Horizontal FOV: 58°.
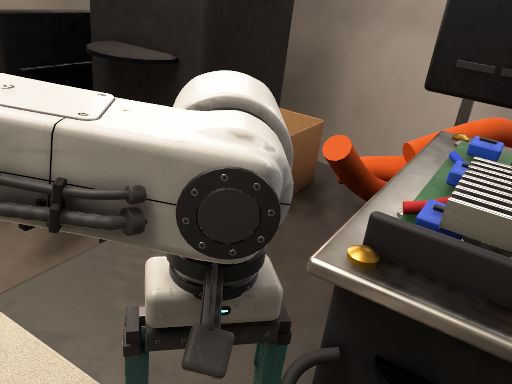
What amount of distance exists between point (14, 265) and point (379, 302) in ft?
6.372

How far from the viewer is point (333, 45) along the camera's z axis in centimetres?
276.9

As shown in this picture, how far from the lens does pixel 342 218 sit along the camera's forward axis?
111.2cm

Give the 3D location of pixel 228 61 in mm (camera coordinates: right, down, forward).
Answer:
(-99, -472, 1663)

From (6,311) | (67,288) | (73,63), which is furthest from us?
(73,63)

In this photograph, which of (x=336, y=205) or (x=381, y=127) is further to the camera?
(x=381, y=127)

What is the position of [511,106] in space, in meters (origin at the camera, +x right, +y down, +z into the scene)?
(0.836, -0.280, 1.505)

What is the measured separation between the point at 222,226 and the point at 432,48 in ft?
8.539

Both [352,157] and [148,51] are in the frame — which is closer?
[352,157]

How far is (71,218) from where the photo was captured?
19.1 centimetres

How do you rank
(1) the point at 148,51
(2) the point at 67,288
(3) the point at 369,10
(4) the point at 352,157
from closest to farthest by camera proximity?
1. (2) the point at 67,288
2. (4) the point at 352,157
3. (1) the point at 148,51
4. (3) the point at 369,10

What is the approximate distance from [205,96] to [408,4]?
2.578 meters

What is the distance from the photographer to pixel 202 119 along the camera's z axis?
0.221 metres

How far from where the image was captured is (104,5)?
66.28 inches

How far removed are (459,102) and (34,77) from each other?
208.2 centimetres

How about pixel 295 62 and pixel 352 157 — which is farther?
pixel 295 62

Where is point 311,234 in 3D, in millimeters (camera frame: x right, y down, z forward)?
(124, 95, 1025)

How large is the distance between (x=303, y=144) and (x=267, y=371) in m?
0.820

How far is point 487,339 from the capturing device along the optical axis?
414 millimetres

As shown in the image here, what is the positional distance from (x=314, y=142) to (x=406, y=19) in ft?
5.512

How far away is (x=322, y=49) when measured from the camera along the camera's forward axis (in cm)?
281.3

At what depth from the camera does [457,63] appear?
154.1 cm

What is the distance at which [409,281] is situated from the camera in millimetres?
474
